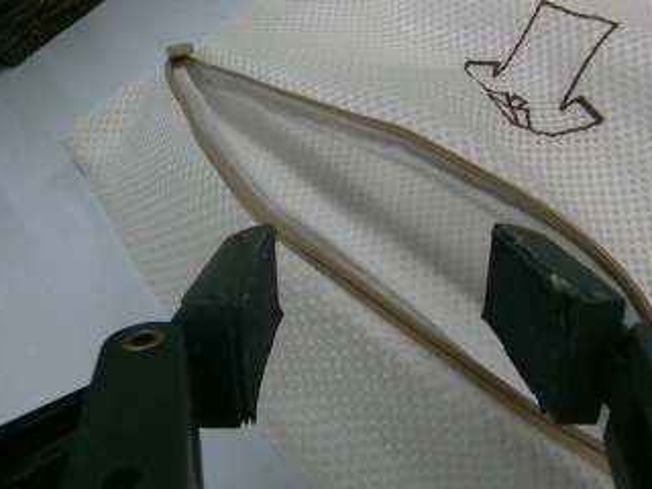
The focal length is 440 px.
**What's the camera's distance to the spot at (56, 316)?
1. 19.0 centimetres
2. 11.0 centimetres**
1

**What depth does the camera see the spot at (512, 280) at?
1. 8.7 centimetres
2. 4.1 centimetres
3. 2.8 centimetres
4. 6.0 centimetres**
1

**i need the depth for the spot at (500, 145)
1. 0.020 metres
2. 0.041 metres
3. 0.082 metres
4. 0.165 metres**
4

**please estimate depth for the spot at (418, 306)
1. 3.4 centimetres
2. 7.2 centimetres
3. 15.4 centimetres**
3

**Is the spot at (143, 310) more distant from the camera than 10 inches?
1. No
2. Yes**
1

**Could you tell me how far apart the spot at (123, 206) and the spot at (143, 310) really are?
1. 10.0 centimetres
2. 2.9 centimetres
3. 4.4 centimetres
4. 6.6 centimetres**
3

